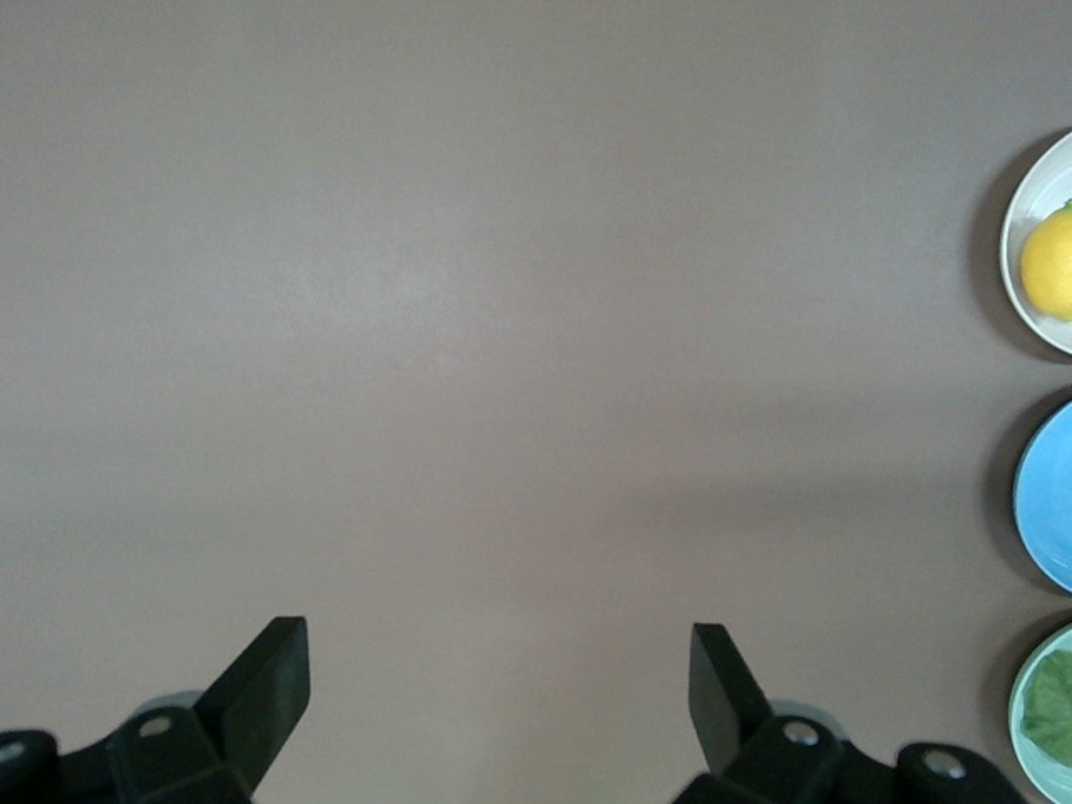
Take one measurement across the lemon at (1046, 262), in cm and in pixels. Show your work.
Real size ≈ 7.6 cm
Edge pixels: (1046, 218), (1046, 314)
Apparent size = 314 - 218 = 96 px
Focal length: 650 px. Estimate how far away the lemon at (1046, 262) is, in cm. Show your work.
Distance = focal length · real size / apparent size = 650 · 7.6 / 96 = 51.5 cm
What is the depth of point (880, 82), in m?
0.530
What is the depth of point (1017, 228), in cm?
53.2
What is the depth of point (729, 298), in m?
0.559
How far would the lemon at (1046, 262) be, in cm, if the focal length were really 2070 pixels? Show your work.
Distance = focal length · real size / apparent size = 2070 · 7.6 / 96 = 163.9 cm
